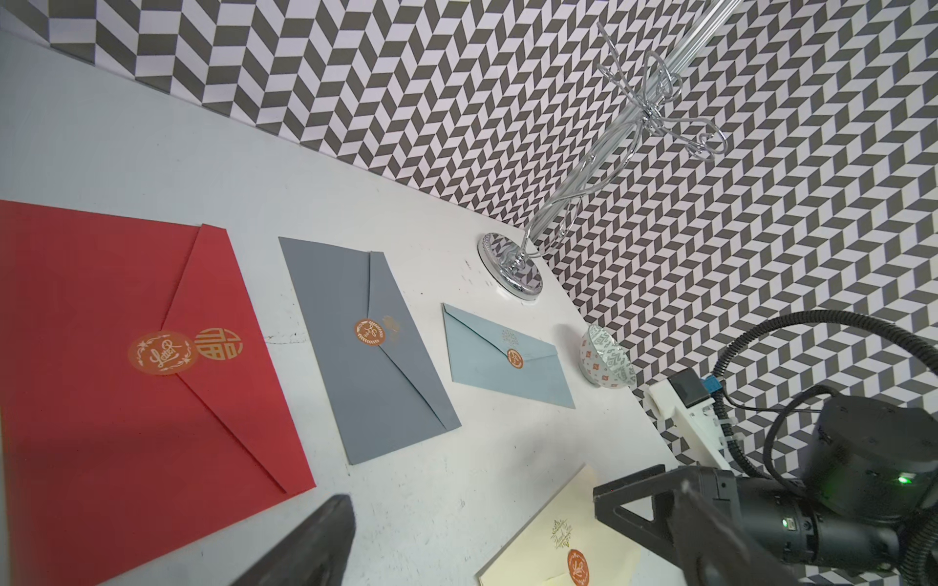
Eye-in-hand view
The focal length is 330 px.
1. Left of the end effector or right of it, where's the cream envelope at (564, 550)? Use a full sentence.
Relative to the end effector, the cream envelope at (564, 550) falls on the right.
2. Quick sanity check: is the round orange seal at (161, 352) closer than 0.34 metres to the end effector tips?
yes
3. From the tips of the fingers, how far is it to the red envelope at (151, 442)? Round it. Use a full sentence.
Distance from the claw tips to the red envelope at (151, 442) is estimated at 0.21 metres.
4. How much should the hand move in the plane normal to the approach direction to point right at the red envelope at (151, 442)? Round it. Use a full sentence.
The in-plane displacement from the gripper axis to the red envelope at (151, 442) amounts to 0.19 metres left and 0.05 metres down.
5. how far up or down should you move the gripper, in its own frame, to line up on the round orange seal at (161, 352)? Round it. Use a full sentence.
The up/down offset of the round orange seal at (161, 352) from the tool axis, in the gripper's frame, is 0.03 metres down.
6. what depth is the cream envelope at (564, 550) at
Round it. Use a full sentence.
Relative to the camera, the cream envelope at (564, 550) sits at a depth of 0.33 metres.
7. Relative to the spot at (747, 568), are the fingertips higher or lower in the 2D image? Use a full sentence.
In the 2D image, the fingertips appear higher than the spot at (747, 568).
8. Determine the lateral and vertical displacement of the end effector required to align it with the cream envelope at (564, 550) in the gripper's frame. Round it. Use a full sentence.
In the tool frame, pointing the fingers straight at the cream envelope at (564, 550) calls for a shift of 0.07 metres right and 0.25 metres down.
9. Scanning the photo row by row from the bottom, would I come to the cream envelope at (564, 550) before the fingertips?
Yes.
